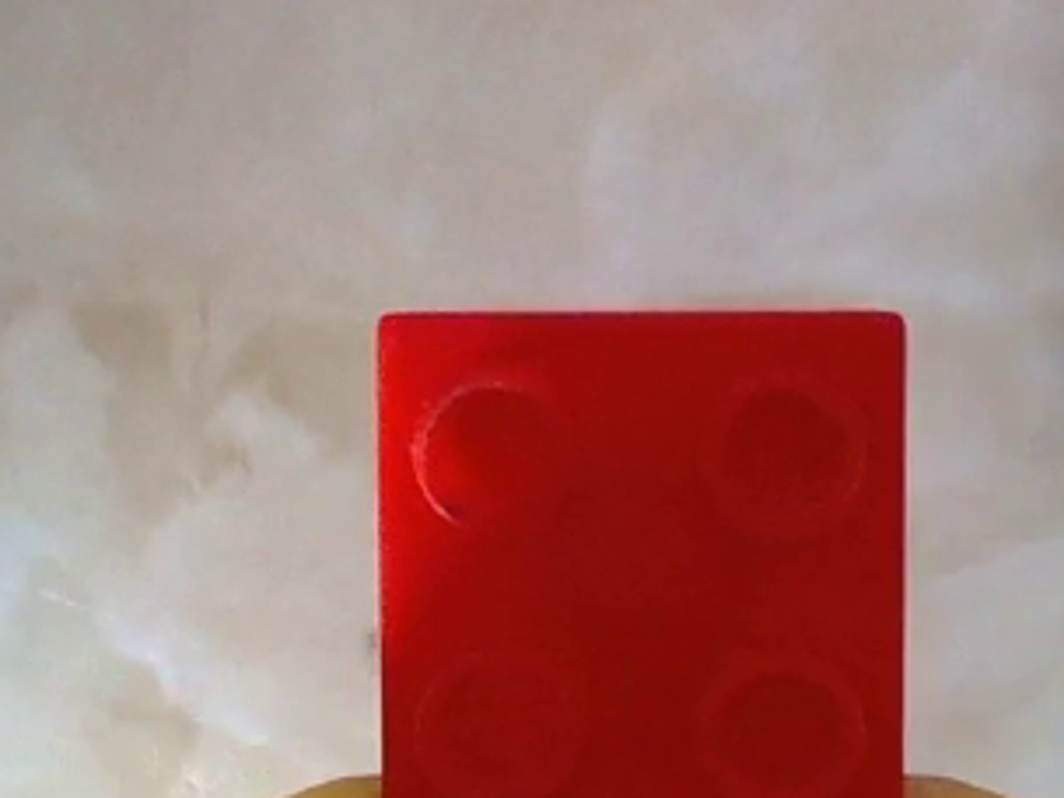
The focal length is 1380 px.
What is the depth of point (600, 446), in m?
0.079
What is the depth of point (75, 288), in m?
0.131
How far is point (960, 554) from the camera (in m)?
0.126
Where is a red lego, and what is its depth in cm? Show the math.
Location: (642, 509)
Opposite edges: (386, 740), (901, 740)
Span in the image = 901 − 386 = 515 px
Actual span ≈ 2.9 cm
Depth = focal length × actual span / span in the image = 1380 × 2.9 / 515 = 7.8 cm
